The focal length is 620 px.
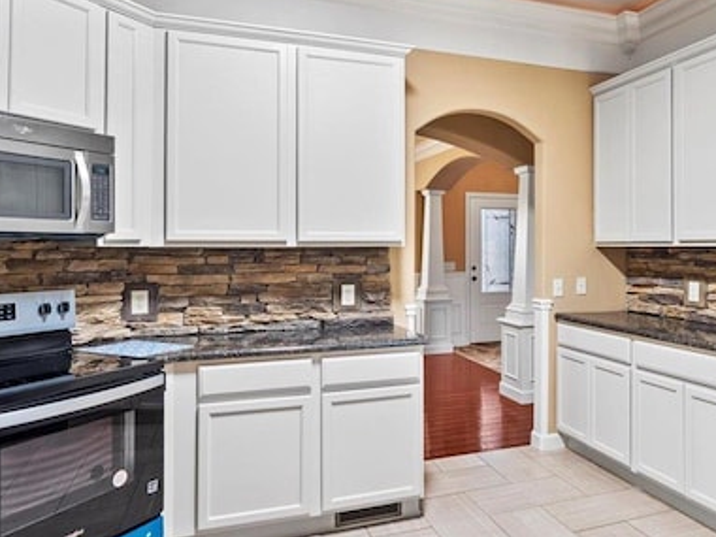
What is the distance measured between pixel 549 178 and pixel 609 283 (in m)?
0.86

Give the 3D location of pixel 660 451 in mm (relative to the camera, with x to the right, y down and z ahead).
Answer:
(1546, 935, 3020)

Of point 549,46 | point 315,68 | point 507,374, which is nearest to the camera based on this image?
point 315,68

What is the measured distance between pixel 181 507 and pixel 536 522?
1.64 m

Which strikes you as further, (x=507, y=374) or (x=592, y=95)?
(x=507, y=374)

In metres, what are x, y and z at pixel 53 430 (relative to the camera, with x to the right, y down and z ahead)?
(-0.99, 0.54, 2.21)

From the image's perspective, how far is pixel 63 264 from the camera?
3.04m

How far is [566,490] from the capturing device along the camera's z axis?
131 inches

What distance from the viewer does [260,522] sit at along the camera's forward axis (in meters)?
2.86

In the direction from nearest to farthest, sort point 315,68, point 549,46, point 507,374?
point 315,68 → point 549,46 → point 507,374

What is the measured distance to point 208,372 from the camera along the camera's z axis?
9.16 feet

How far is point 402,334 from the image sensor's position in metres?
3.19

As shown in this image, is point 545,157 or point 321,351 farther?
point 545,157

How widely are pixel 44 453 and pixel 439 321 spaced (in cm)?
633

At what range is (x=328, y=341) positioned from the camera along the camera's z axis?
298cm

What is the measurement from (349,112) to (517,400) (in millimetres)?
3207

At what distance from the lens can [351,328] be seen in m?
3.40

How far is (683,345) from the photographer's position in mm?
2844

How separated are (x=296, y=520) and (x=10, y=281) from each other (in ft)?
5.34

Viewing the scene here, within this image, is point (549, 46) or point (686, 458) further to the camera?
point (549, 46)

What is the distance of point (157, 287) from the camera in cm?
330

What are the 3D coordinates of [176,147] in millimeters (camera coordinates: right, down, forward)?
(-824, -558, 2998)

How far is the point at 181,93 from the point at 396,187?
3.66ft
